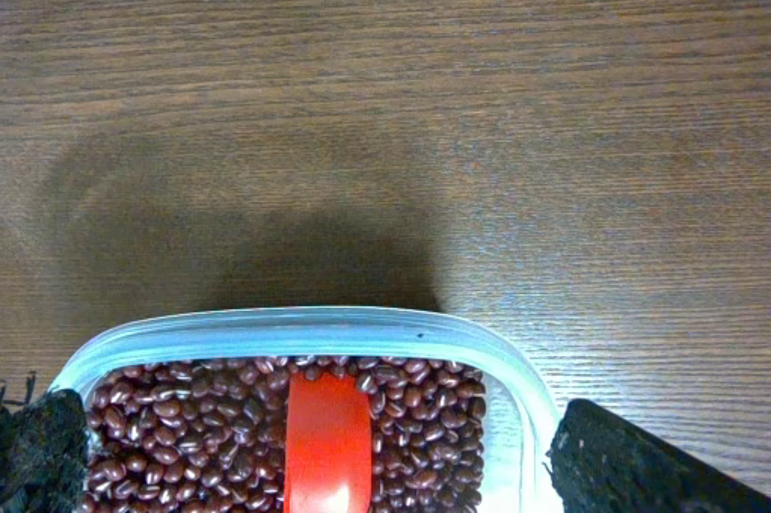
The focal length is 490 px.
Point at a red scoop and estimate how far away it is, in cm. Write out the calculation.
Pixel: (329, 427)
Edge pixels: (287, 443), (370, 443)
Apparent span = 370 − 287 = 83 px
True span ≈ 2.8 cm
Distance from the camera = focal length × true span ÷ apparent span = 490 × 2.8 ÷ 83 = 16.5 cm
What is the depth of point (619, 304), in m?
0.207
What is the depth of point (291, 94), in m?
0.199
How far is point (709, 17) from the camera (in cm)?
18.6
